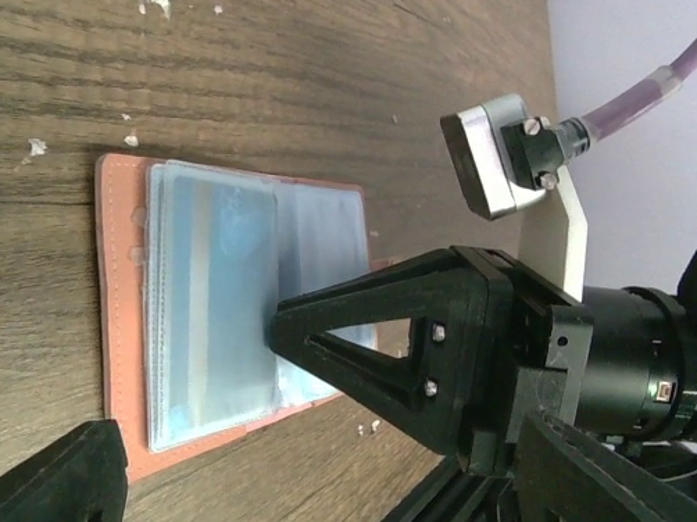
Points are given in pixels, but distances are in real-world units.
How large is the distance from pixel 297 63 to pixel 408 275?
0.118 m

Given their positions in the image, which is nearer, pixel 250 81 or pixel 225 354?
pixel 225 354

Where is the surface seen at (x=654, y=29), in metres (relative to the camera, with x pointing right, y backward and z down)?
(0.372, -0.672, -0.282)

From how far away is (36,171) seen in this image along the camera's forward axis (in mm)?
152

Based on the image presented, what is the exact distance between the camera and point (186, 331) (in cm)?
18.5

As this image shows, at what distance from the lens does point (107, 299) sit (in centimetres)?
16.7

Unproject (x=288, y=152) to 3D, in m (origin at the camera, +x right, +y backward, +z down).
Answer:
(-0.028, -0.249, -0.050)

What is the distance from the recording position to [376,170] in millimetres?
316

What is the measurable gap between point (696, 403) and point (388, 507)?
174 millimetres

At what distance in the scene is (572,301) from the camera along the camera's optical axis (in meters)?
0.178

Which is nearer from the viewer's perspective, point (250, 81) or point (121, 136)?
point (121, 136)

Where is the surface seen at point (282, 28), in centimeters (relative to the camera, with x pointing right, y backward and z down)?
(-3.1, -25.0, -10.9)

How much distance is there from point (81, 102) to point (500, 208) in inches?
5.70

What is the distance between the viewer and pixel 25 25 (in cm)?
15.1

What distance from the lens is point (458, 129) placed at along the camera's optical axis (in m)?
0.195

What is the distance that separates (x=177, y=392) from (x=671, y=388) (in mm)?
171

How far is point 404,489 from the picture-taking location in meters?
0.325

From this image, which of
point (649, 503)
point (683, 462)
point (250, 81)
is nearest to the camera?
point (649, 503)

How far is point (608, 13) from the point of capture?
2.284 feet

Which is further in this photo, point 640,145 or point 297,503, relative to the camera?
point 640,145

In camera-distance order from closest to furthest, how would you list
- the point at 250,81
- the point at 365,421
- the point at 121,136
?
the point at 121,136
the point at 250,81
the point at 365,421

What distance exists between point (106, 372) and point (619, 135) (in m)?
0.709

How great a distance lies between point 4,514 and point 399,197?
29.0cm
